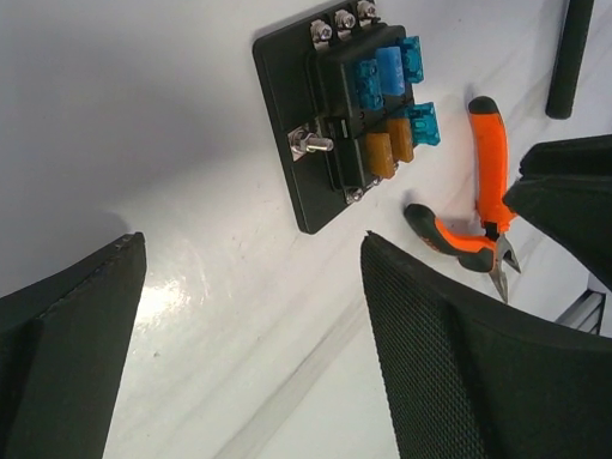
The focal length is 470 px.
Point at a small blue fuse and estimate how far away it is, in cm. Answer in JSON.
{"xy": [367, 70], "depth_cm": 17.8}
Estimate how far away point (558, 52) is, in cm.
37.0
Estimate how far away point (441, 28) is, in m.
0.252
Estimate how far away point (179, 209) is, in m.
0.163
